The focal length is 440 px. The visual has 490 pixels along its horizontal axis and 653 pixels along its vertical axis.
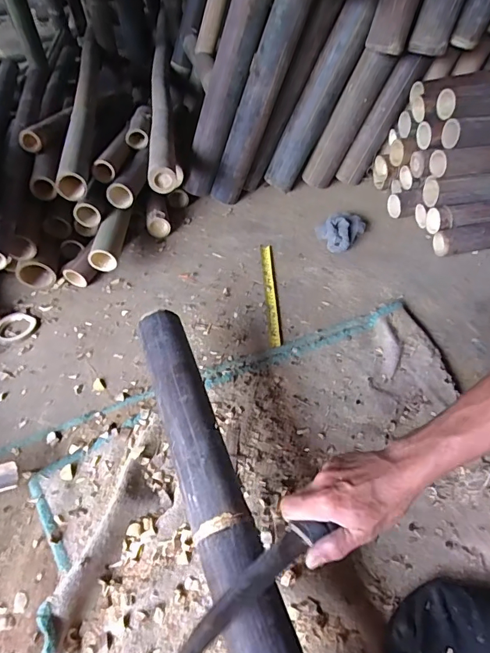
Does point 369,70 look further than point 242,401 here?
Yes

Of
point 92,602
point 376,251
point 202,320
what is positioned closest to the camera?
point 92,602

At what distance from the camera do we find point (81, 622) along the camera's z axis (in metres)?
0.527

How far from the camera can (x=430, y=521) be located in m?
0.568

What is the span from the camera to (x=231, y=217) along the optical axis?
3.452 feet

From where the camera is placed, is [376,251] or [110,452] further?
[376,251]

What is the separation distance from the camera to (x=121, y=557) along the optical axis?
0.569m

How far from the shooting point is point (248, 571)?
1.441 ft

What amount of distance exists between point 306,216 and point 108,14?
1.195 m

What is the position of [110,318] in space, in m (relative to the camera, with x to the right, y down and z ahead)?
(-0.261, -0.016, 0.872)

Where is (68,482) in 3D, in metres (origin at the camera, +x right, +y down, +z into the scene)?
(-0.249, 0.219, 0.641)

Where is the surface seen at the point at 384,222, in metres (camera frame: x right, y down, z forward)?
(0.329, -0.244, 1.010)

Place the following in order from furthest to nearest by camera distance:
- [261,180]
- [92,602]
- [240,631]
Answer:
[261,180], [92,602], [240,631]

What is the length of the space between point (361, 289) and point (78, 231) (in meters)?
0.608

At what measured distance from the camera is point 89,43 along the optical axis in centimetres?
148.0

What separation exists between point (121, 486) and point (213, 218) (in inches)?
26.09

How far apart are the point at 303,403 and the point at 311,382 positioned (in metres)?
0.042

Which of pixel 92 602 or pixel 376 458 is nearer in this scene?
pixel 376 458

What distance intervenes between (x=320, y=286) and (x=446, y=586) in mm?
546

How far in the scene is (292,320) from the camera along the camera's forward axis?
2.716 ft

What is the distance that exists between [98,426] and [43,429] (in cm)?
8.9

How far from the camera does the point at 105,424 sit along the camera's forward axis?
0.701 metres

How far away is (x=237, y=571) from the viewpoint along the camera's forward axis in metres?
0.442
